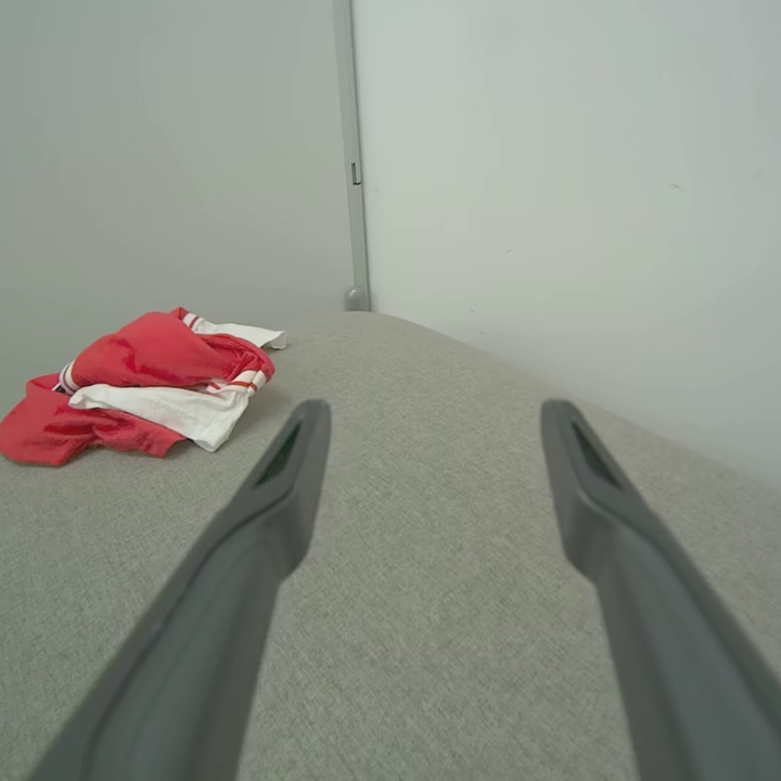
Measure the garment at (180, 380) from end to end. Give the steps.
Real span ~ 20.7 cm
Edge pixels: (26, 394), (274, 373)
Span in the image = sqrt((274 - 26)**2 + (394 - 373)**2) = 249 px
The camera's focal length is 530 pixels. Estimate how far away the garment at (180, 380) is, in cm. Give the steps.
Depth = focal length * real span / span in the image = 530 * 20.7 / 249 = 44.1 cm
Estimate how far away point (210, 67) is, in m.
0.714
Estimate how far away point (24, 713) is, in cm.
23.8
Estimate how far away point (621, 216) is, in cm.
59.1
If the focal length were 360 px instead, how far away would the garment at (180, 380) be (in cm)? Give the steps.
Depth = focal length * real span / span in the image = 360 * 20.7 / 249 = 29.9 cm
